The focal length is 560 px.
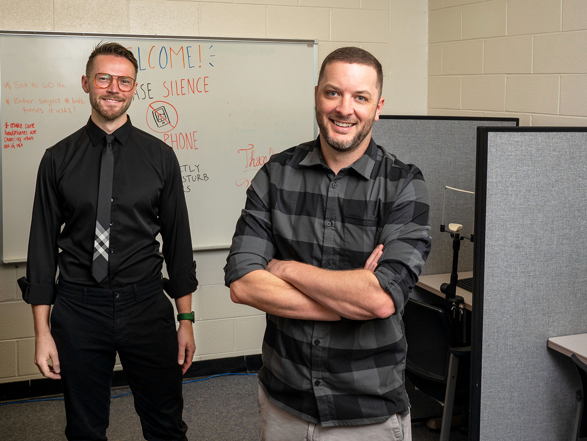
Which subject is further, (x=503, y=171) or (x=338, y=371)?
(x=503, y=171)

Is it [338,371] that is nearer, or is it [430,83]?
[338,371]

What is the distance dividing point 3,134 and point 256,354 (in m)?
1.84

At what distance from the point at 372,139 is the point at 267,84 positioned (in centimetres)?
187

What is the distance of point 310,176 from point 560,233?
0.95m

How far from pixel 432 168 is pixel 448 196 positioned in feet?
0.53

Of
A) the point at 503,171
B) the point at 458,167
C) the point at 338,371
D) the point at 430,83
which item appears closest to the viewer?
the point at 338,371

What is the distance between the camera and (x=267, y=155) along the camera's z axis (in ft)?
10.7

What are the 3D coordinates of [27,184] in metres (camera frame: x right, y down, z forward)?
(-1.35, -0.18, 2.87)

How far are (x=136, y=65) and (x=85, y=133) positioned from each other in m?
0.31

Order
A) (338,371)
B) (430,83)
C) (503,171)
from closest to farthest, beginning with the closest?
(338,371), (503,171), (430,83)

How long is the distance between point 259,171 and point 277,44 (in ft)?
6.41

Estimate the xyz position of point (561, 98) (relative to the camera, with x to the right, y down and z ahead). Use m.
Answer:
(1.25, -0.57, 2.55)

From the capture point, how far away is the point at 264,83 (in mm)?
3196

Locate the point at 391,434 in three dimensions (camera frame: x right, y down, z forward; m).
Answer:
(0.23, 0.51, 1.32)

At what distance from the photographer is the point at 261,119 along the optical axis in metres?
3.21

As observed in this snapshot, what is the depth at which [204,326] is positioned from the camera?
10.8ft

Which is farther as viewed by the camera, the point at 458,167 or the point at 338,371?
the point at 458,167

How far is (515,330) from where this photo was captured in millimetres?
1816

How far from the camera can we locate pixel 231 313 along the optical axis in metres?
3.33

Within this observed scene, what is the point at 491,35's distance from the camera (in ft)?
9.85

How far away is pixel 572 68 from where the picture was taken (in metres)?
2.49

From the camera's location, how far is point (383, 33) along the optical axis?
343cm
